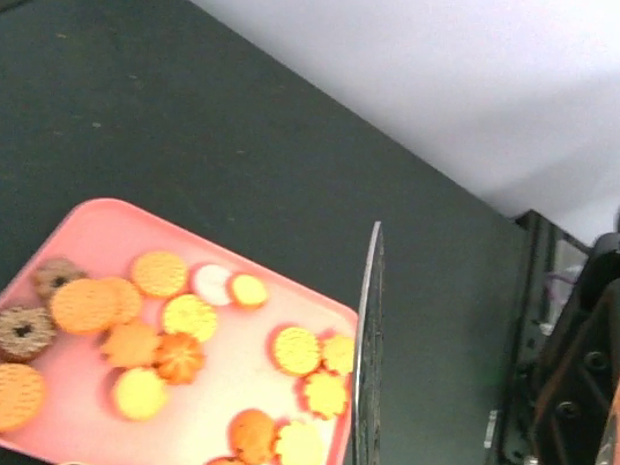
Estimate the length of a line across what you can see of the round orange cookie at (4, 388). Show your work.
Physical span ≈ 4.7 cm
Opposite edges: (4, 364), (4, 432)
Span in the image = 432 − 364 = 68 px
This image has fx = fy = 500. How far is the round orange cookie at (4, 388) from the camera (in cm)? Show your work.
Distance from the camera = focal length × physical span / span in the image = 500 × 4.7 / 68 = 34.6 cm
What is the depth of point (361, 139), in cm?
70.7
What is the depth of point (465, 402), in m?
0.542
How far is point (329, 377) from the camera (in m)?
0.469
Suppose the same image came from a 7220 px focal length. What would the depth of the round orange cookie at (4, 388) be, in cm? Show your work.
Distance from the camera = focal length × physical span / span in the image = 7220 × 4.7 / 68 = 499.0 cm
